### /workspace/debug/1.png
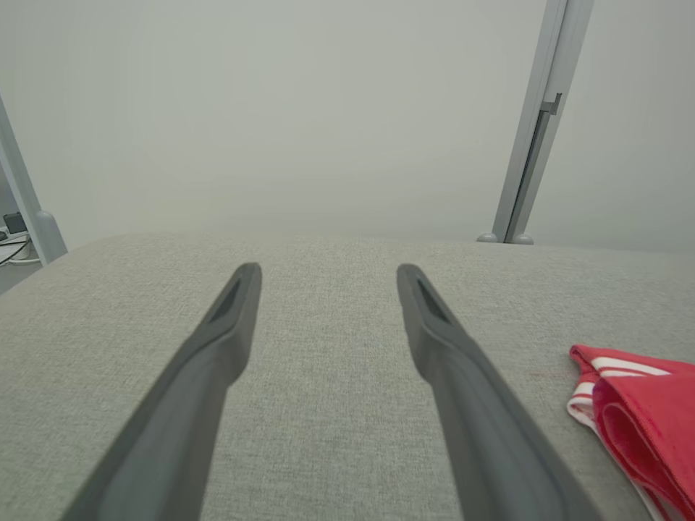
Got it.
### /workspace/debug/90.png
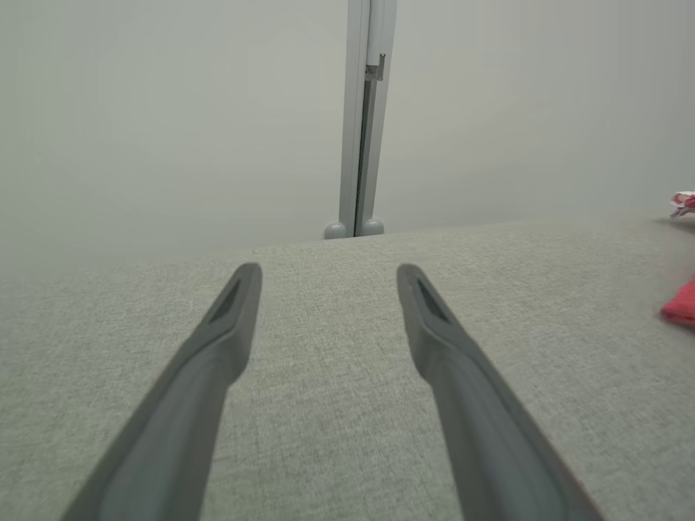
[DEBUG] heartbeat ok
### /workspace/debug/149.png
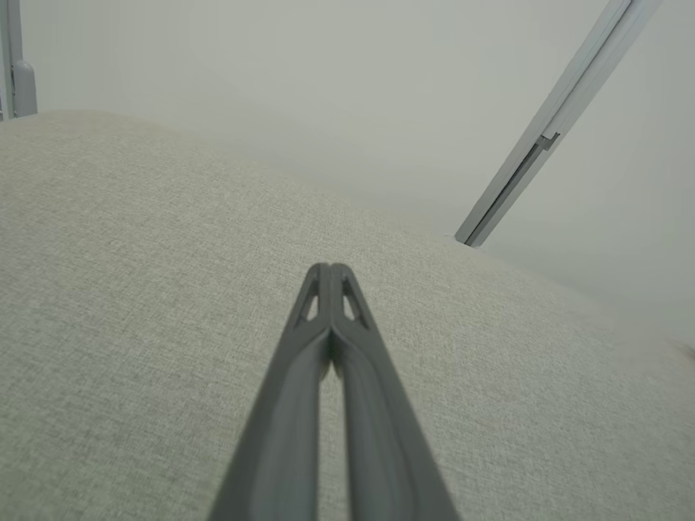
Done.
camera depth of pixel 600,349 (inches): 14.2
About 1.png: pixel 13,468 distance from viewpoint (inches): 7.1
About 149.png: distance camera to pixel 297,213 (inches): 14.2
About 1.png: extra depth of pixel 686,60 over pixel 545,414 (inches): 13.1
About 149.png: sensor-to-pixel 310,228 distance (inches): 13.5
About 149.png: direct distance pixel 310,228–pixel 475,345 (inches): 7.0
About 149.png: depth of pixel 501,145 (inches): 26.2
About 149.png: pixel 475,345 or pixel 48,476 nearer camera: pixel 48,476
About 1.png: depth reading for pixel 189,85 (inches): 24.4
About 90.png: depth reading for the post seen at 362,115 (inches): 22.0
